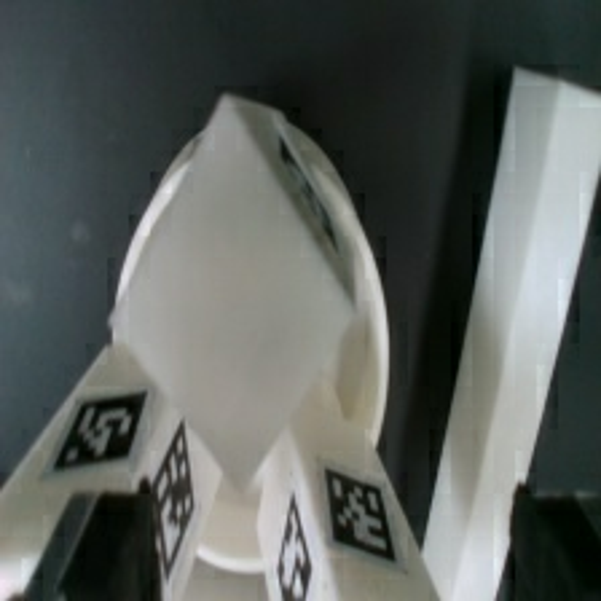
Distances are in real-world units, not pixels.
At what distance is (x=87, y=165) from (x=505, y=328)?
6.54 inches

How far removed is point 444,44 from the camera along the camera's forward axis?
0.167m

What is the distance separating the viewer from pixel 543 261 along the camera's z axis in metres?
0.154

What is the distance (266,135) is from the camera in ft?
0.309

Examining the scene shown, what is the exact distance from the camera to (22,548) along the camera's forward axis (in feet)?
0.316

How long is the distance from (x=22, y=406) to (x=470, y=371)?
0.643 feet

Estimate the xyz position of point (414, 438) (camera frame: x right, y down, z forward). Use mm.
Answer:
(53, 39, 203)

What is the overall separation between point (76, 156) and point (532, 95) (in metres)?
0.174

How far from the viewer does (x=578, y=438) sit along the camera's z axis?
21.0cm

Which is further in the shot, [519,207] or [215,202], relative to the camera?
[519,207]

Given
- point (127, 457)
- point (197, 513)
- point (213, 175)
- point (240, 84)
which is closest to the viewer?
point (213, 175)

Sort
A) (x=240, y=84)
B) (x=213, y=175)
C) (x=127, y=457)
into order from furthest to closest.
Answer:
1. (x=240, y=84)
2. (x=127, y=457)
3. (x=213, y=175)

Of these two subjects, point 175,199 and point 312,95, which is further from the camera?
point 312,95

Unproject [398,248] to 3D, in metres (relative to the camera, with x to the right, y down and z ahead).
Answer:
(0.040, -0.012, 0.183)

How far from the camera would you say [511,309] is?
0.160 metres

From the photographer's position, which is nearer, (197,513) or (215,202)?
(215,202)

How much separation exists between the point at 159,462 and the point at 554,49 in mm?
170

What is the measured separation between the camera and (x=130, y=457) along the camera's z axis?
4.48 inches

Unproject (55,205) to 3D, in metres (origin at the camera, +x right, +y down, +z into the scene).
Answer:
(-0.099, -0.020, 0.169)

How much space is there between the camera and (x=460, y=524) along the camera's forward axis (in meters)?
0.183

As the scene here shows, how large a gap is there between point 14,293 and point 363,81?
0.494 feet

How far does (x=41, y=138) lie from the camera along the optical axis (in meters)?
0.163

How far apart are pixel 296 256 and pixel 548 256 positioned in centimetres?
11.4
